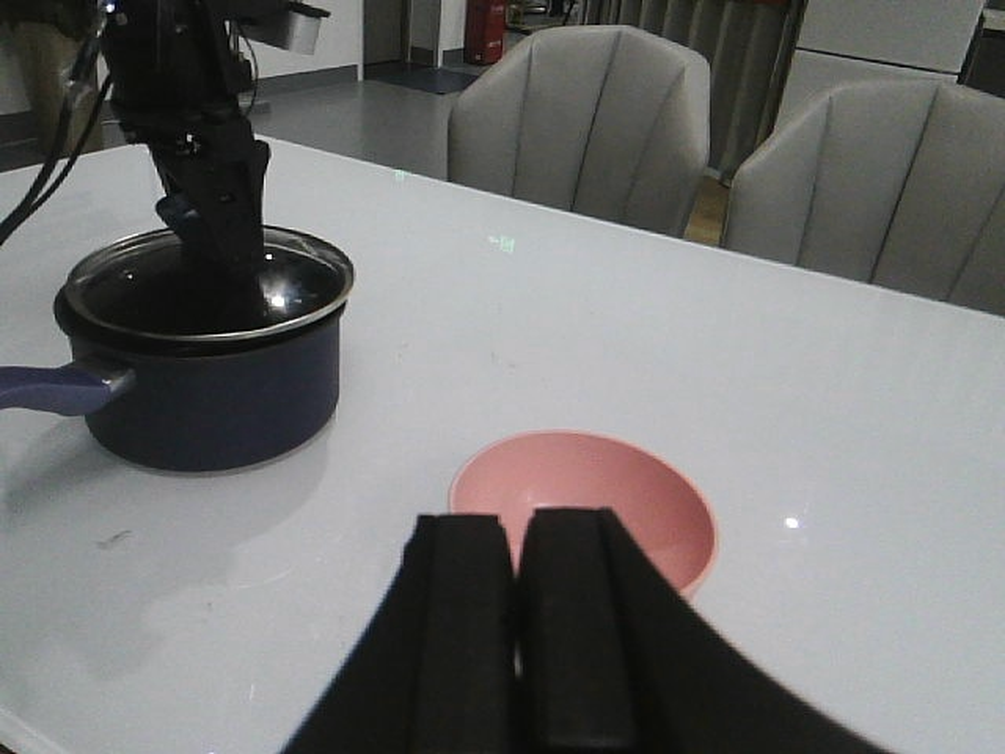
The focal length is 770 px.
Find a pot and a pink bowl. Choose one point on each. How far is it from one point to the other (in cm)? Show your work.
Pot: at (204, 369), depth ≈ 43.2 cm
Pink bowl: at (562, 467), depth ≈ 44.9 cm
Difference in the image plane ≈ 20.9 cm
Depth difference = 44.9 − 43.2 = 1.7 cm
Distance = √(difference in the image plane² + depth difference²) = √(20.9² + 1.7²) = 21.0 cm
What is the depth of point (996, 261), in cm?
111.8
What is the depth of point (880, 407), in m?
0.627
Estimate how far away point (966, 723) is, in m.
0.370
